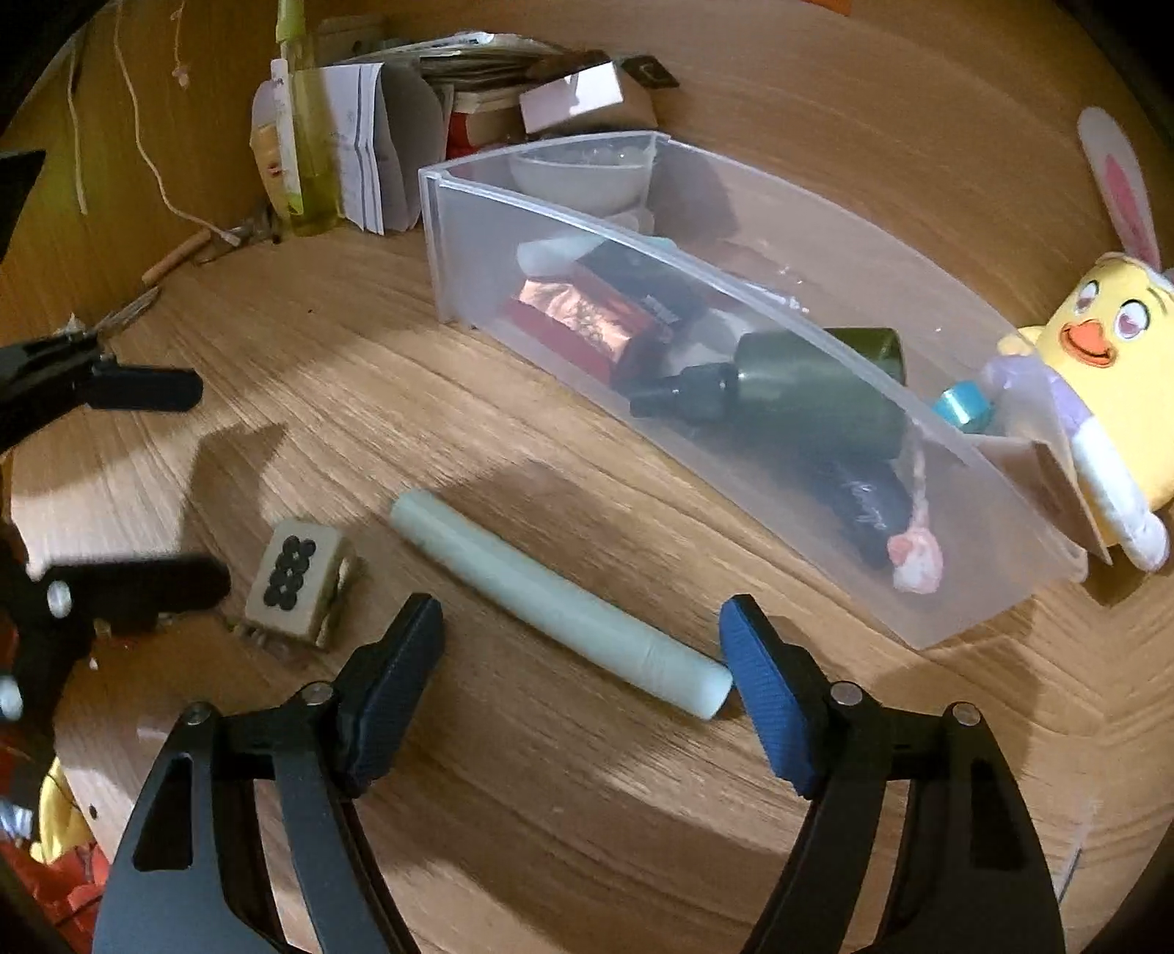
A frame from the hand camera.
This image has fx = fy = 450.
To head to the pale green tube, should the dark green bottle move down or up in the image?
down
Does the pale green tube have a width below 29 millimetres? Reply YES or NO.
YES
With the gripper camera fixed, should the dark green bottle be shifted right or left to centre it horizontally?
left
